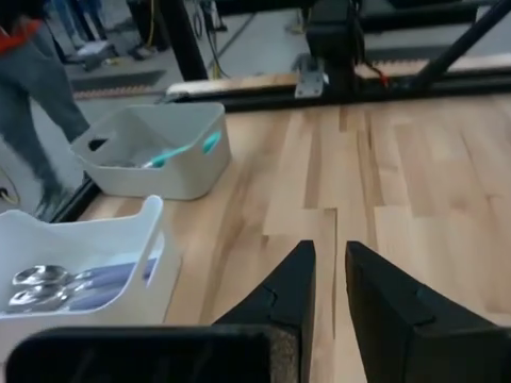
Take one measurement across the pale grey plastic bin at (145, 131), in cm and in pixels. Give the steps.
True span ≈ 20.8 cm
Opposite edges: (77, 155), (229, 150)
Apparent span = √((229 − 77)² + (155 − 150)²) = 152 px
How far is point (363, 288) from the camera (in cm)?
8.3
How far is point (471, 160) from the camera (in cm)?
46.0
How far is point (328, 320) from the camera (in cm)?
30.9
